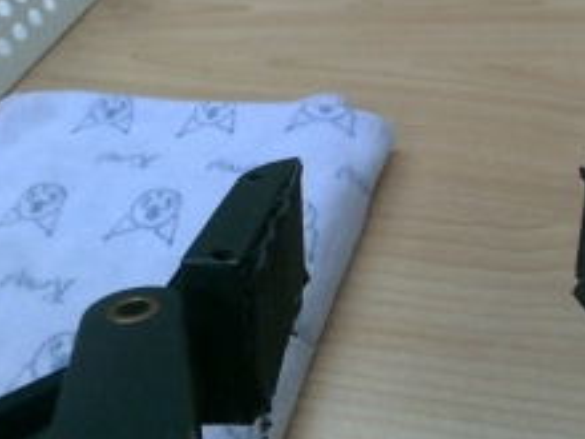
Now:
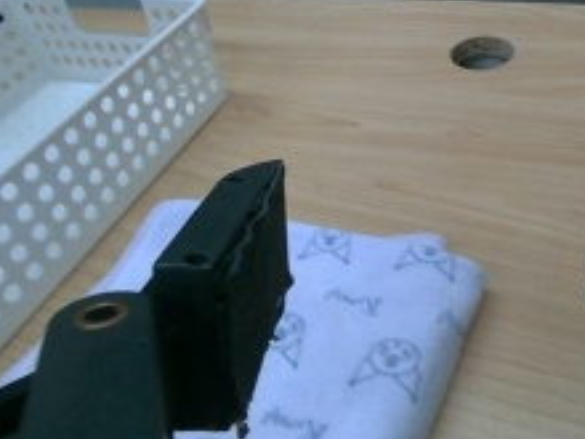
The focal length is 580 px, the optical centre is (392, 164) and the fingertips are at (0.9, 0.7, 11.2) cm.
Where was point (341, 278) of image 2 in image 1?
[226, 147]
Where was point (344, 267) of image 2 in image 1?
[228, 137]
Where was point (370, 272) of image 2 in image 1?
[259, 137]
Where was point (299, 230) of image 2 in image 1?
[177, 108]
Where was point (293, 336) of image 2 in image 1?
[168, 212]
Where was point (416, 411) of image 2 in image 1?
[314, 271]
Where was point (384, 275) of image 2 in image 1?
[274, 138]
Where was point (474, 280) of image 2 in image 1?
[378, 134]
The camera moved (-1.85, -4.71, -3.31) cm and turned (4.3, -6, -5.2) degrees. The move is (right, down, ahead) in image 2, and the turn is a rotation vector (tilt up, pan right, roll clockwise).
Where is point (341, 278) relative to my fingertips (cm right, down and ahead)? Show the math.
Match in image 1: (226, 147)
Lens distortion: small
Without the rotation = (226, 147) rotated by (-4.3, 6, 5.2) degrees = (290, 179)
Parallax in y = 179 - 278 = -99 px
Pixels from centre = 179 - 164 = 15 px
Depth = (focal length × move down - pixels from centre × move ahead) / parallax = (580 × (-4.71) - 15 × (-3.31)) / (-99) = (-2731.8 - (-49.65)) / (-99) = -2682.15 / (-99) = 27.1 cm
Right of the camera = (x - centre x) × depth / focal length = (341 - 392) × 27.1 / 580 = -2.4 cm
Down from the camera = (y - centre y) × depth / focal length = (278 - 164) × 27.1 / 580 = 5.3 cm
Offset = (right, down, depth) - fingertips = (-2.4, 5.3, 27.1) - (0.9, 0.7, 11.2) = (-3.3, 4.6, 15.9) cm
Between the fingers? no
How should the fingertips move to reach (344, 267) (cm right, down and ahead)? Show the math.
Match in image 1: (228, 137)
Lens distortion: small
Without the rotation = (228, 137) rotated by (-4.3, 6, 5.2) degrees = (293, 169)
Parallax in y = 169 - 267 = -98 px
Pixels from centre = 169 - 164 = 5 px
Depth = (focal length × move down - pixels from centre × move ahead) / parallax = (580 × (-4.71) - 5 × (-3.31)) / (-98) = (-2731.8 - (-16.55)) / (-98) = -2715.25 / (-98) = 27.7 cm
Right of the camera = (x - centre x) × depth / focal length = (344 - 392) × 27.7 / 580 = -2.3 cm
Down from the camera = (y - centre y) × depth / focal length = (267 - 164) × 27.7 / 580 = 4.9 cm
Offset = (right, down, depth) - fingertips = (-2.3, 4.9, 27.7) - (0.9, 0.7, 11.2) = (-3.2, 4.2, 16.5) cm
Between the fingers? no
